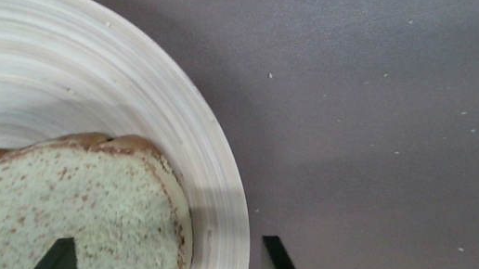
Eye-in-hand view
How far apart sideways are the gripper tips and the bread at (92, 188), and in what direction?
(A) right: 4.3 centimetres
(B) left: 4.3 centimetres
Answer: B
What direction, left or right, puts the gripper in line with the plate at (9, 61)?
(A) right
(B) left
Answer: B
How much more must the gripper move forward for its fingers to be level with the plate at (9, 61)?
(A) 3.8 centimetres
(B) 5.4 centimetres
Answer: A
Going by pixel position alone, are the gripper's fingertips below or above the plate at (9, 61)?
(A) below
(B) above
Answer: A
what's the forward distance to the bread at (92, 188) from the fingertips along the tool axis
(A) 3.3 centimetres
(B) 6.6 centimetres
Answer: A
